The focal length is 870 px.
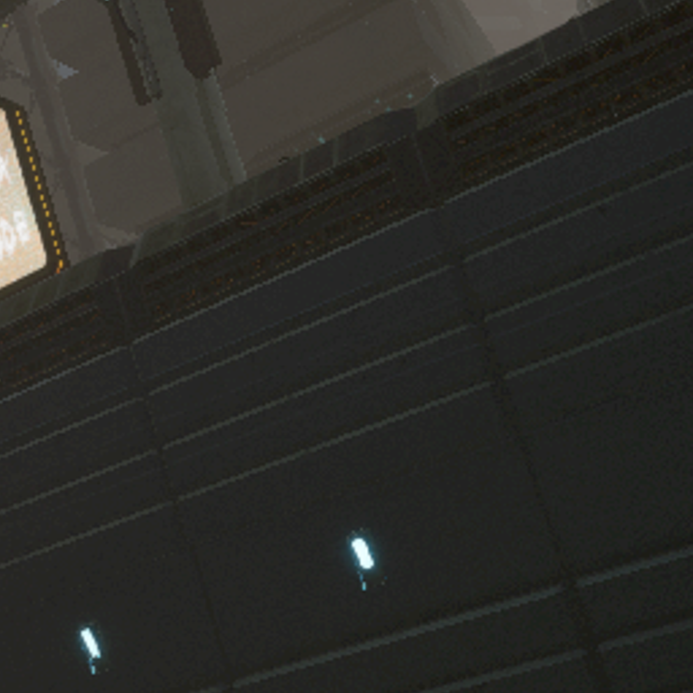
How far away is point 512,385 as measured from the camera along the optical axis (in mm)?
12536

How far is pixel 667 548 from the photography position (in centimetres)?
1183

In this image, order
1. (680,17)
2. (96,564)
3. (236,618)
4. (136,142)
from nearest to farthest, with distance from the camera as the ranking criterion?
(680,17), (236,618), (96,564), (136,142)

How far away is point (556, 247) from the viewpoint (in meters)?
12.4

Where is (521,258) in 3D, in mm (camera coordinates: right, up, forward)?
(2625, 1262, 12618)

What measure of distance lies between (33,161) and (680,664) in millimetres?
15611

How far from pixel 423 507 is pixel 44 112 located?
77.8ft

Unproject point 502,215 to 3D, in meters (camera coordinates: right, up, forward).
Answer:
(2.37, 1.91, 12.79)

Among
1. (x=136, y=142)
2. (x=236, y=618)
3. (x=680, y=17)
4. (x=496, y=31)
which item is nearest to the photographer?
(x=680, y=17)

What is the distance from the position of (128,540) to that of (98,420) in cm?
213

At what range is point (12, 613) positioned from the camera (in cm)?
1639

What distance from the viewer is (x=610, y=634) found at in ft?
39.0

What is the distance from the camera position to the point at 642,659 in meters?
11.5

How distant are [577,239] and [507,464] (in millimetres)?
3453

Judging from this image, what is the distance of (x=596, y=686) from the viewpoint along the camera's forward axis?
11.8 meters

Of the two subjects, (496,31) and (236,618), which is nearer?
(236,618)

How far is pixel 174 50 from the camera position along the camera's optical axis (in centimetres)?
1962

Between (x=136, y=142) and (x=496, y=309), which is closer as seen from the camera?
(x=496, y=309)

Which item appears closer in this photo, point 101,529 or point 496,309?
point 496,309

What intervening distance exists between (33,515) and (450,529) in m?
7.74

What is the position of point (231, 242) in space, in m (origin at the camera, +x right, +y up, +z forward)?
(-1.85, 1.72, 15.24)

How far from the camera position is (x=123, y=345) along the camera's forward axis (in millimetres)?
15997

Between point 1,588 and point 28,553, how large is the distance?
0.77 metres
